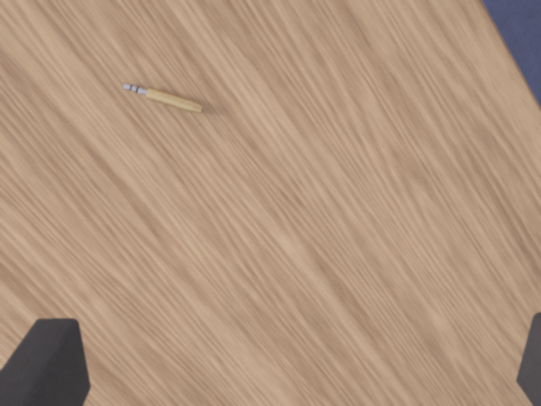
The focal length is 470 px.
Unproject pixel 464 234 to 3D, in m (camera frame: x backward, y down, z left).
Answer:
(-0.285, 0.019, -0.119)

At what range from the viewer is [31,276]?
30.0 centimetres

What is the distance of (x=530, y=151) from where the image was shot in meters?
0.269

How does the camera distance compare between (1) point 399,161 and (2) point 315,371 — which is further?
(2) point 315,371

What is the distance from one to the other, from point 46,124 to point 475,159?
24.9cm

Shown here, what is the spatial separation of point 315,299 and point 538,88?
104.1 cm

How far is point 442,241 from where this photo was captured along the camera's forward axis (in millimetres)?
287

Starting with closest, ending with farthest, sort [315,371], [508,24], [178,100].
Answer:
1. [178,100]
2. [315,371]
3. [508,24]

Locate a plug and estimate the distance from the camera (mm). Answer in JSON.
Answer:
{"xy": [166, 98], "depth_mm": 256}

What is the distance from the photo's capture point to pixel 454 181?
275 mm

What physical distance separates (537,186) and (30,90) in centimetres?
29.7

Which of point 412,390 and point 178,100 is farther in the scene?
point 412,390

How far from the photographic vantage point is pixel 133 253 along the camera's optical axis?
0.293 metres

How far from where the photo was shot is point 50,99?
265 millimetres

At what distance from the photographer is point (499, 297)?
29.8cm

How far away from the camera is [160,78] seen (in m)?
0.260

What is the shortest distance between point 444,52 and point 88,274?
0.821 feet

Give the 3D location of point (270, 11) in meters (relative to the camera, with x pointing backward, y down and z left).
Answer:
(-0.248, -0.102, 0.000)
